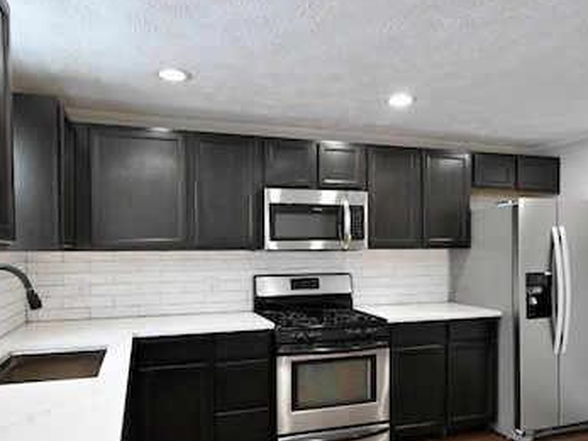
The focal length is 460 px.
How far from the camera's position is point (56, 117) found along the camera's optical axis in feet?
8.29

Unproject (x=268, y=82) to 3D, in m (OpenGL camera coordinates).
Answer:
(-0.14, 0.75, -2.68)

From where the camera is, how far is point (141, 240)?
3.04 meters

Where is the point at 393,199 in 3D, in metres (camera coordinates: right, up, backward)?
(0.78, 0.15, -3.60)

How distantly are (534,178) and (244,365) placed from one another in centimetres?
296

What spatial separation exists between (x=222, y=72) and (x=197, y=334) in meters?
1.50

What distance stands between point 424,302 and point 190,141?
2345 mm

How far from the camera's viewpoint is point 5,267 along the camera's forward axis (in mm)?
1872

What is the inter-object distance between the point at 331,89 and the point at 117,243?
1.63m

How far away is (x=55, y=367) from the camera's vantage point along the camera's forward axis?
7.18 ft

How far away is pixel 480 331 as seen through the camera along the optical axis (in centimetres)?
340

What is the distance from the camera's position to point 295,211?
3.30m

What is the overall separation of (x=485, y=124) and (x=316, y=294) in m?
1.80

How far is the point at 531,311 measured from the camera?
3.28 m

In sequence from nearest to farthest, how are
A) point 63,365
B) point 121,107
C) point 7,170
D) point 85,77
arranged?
point 7,170 → point 63,365 → point 85,77 → point 121,107

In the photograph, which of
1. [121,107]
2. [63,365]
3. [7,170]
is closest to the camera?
[7,170]

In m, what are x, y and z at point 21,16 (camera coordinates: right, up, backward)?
(-1.08, 0.79, -1.98)

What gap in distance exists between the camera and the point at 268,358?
2924mm

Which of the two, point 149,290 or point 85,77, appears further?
point 149,290

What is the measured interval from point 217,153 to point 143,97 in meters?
0.57

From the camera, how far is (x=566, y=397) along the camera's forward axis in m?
3.26

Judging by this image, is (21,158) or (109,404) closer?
(109,404)
